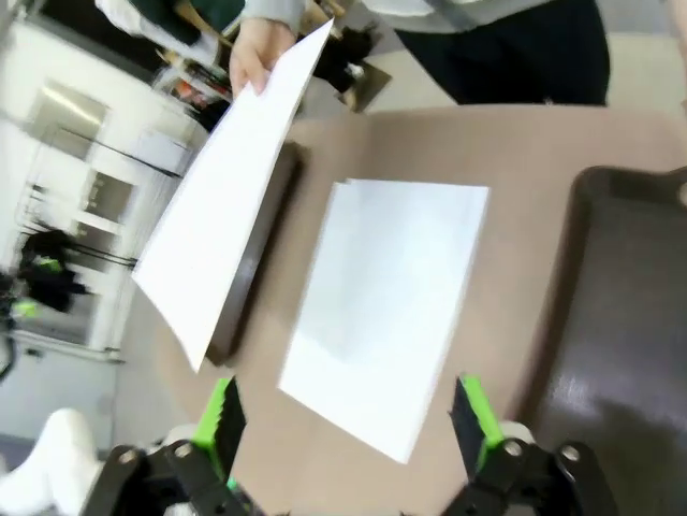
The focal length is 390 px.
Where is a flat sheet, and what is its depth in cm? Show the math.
Location: (386, 307)
Edges: (345, 430), (415, 183)
Apparent size = sqrt((415 - 345)**2 + (430 - 183)**2) = 257 px
Real size ~ 29.9 cm
Distance from the camera = focal length * real size / apparent size = 390 * 29.9 / 257 = 45.4 cm
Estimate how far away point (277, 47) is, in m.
0.420
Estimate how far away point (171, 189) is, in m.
3.944
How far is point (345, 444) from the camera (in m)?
0.414
